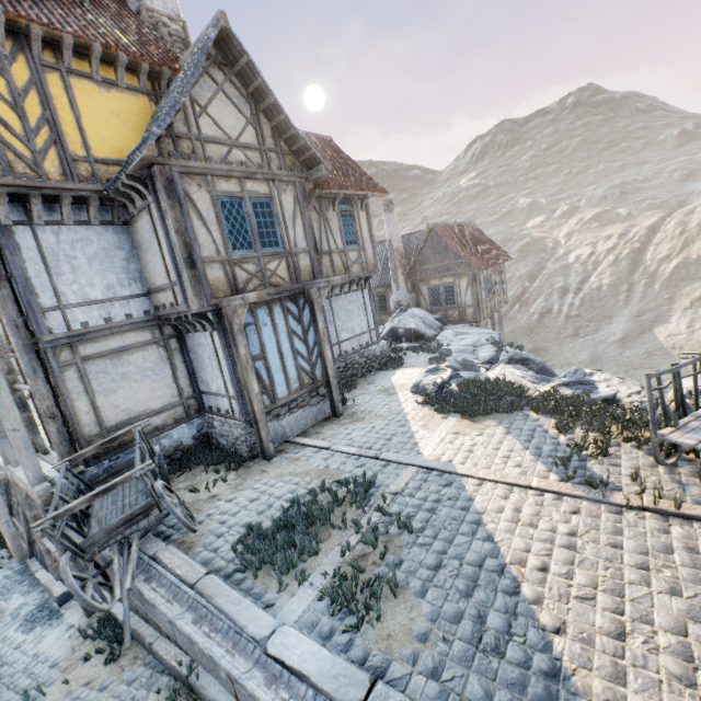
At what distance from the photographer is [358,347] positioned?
1449 centimetres

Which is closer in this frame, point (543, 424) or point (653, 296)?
point (543, 424)

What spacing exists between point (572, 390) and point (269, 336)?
26.1 feet

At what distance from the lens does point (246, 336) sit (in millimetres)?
8914

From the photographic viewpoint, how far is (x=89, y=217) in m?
8.12

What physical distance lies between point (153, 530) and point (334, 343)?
822cm

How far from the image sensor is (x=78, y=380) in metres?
7.94

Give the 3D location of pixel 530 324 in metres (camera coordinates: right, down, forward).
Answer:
(21.08, -3.01, 41.00)

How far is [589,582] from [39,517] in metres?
12.7

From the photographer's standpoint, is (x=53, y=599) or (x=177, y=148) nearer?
(x=177, y=148)

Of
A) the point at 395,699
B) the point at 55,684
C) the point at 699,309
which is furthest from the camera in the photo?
the point at 699,309

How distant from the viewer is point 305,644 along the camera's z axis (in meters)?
4.00

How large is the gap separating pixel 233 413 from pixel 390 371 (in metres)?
6.97

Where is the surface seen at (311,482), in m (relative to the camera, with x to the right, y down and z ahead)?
(-0.83, 2.81, 7.46)

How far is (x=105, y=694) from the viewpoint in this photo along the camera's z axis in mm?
5887

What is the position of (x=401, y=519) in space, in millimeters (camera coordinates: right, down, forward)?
(850, 2823, 5848)

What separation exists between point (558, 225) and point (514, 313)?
27.2 meters

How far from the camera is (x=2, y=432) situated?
904 cm

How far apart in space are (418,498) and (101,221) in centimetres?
940

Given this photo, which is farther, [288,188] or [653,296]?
[653,296]

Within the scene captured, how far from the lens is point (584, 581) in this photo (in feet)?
13.9

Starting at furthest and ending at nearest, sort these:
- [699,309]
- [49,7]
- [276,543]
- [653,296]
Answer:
[653,296]
[699,309]
[49,7]
[276,543]

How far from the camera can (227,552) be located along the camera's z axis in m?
5.89
